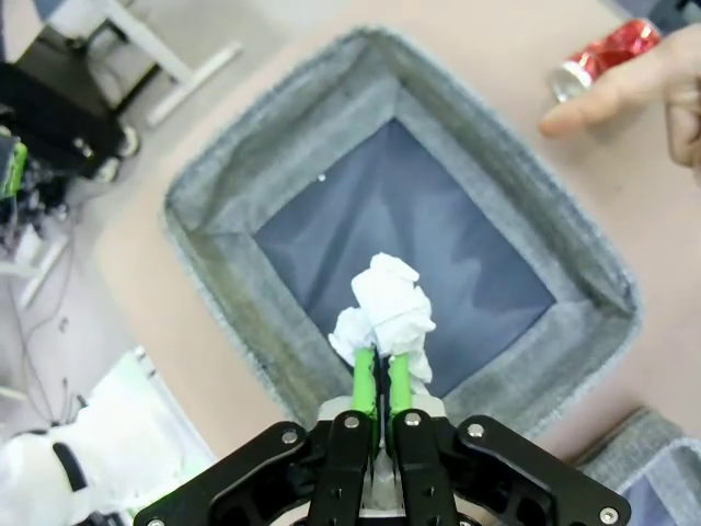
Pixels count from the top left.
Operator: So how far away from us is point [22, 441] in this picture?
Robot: 29.1 centimeters.
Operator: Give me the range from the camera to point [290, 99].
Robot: 27.8 centimeters.
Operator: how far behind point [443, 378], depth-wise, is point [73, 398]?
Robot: 112.8 centimeters.
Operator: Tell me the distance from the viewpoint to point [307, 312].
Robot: 32.5 centimeters.
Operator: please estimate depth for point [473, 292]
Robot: 29.8 centimeters.
